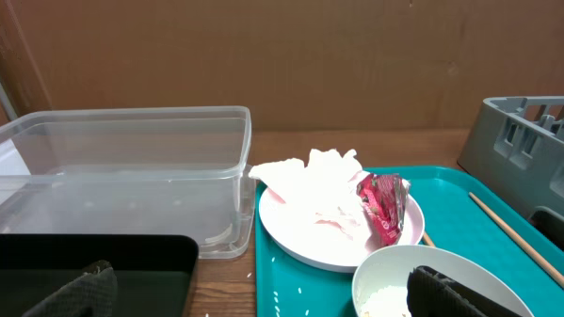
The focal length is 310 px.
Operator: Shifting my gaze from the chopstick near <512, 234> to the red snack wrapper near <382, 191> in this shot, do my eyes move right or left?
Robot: left
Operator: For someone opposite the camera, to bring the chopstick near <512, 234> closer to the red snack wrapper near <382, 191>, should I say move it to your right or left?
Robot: right
